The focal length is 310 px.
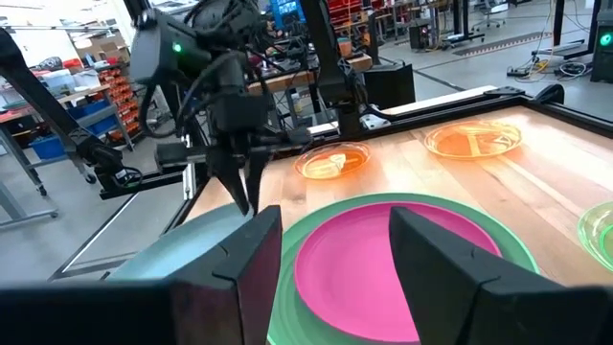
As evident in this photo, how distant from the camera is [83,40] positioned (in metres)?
4.416

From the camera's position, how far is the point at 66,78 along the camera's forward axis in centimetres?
365.5

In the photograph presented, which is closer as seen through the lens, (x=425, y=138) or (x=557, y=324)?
(x=557, y=324)

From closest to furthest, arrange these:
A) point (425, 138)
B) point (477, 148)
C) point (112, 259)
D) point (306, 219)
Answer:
point (306, 219) → point (477, 148) → point (425, 138) → point (112, 259)

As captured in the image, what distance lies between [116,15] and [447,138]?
218.84 inches

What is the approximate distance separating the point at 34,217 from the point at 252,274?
13.156 feet

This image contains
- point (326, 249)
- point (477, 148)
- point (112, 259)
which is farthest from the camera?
point (112, 259)

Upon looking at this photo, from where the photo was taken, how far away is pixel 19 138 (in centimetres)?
348.5

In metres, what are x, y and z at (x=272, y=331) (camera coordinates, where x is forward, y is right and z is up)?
(0.268, -0.028, -0.138)

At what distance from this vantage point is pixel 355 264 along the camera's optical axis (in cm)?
32.7

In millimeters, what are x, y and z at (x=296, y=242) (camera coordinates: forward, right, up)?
(360, -10, -82)

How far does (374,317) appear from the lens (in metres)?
0.266

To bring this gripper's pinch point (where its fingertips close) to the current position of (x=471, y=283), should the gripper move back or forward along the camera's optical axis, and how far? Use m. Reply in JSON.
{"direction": "back", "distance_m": 0.047}

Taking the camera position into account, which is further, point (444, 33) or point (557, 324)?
point (444, 33)

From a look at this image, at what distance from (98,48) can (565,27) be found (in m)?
6.267

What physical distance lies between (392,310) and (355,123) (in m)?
0.492

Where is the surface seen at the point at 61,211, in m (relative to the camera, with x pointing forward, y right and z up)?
(3.194, -2.522, -0.408)

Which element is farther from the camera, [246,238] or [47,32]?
[47,32]

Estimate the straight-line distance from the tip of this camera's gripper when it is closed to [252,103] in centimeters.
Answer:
26.4

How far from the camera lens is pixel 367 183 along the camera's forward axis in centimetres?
53.1

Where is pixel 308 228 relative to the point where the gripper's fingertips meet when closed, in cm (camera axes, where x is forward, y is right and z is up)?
(26.6, -0.6, -5.0)

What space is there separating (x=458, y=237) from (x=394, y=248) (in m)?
0.025

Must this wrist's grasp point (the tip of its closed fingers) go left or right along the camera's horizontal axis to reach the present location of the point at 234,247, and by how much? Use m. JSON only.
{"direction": "left", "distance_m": 0.027}

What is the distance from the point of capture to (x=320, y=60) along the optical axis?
2.043 ft

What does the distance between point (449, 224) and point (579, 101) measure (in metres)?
3.137

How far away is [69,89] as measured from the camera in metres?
3.682

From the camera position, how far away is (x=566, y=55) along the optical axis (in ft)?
10.437
